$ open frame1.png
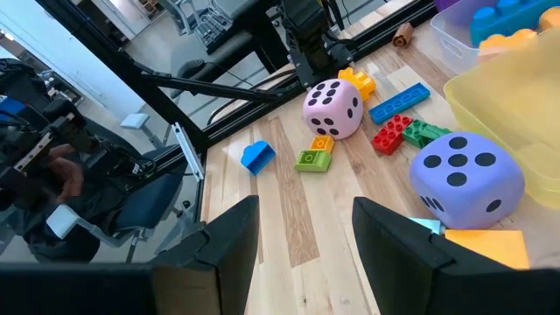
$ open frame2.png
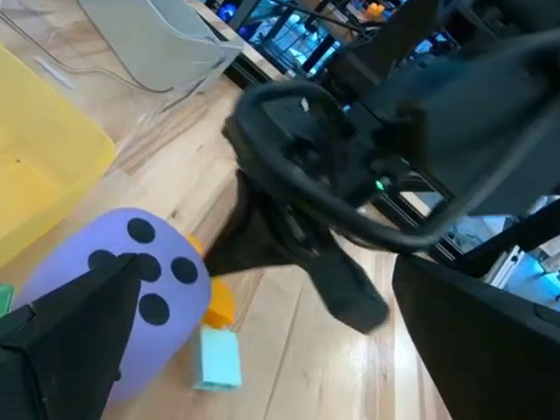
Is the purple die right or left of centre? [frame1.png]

right

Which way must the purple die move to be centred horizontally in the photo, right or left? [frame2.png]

right

